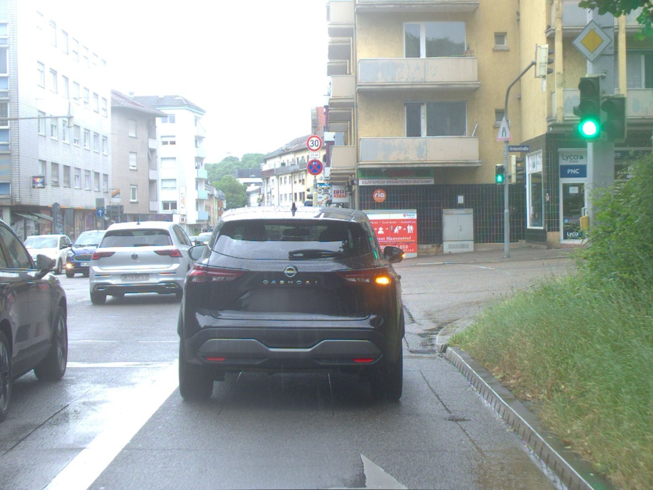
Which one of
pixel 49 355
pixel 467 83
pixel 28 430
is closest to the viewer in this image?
pixel 28 430

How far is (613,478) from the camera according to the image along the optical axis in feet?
24.8

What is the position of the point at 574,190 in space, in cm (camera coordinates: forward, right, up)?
(4682, 829, 182)

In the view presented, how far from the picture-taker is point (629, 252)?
13.0 meters

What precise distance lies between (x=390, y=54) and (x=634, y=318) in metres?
41.5

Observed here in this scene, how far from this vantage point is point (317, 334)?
10.5m

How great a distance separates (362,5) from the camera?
185ft

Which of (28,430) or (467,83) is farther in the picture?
(467,83)

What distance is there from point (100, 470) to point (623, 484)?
10.4 ft

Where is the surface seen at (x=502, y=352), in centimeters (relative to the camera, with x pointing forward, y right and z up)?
(1278, 160, -97)

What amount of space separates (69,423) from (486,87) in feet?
142

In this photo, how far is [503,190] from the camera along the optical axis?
52.2 meters

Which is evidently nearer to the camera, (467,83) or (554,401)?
(554,401)

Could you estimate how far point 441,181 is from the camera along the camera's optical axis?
5220 cm

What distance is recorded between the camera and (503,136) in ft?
171

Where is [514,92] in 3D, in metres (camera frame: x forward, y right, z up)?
(52.16, 7.03, 5.65)

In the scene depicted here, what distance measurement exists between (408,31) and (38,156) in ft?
101

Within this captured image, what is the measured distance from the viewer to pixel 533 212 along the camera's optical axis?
52195mm

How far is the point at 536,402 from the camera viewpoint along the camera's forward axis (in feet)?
35.5

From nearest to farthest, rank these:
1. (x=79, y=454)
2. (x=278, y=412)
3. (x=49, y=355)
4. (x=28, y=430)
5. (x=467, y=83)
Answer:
(x=79, y=454)
(x=28, y=430)
(x=278, y=412)
(x=49, y=355)
(x=467, y=83)

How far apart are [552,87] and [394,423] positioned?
3815 centimetres

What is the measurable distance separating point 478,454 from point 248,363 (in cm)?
217

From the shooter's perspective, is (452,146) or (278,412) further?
(452,146)
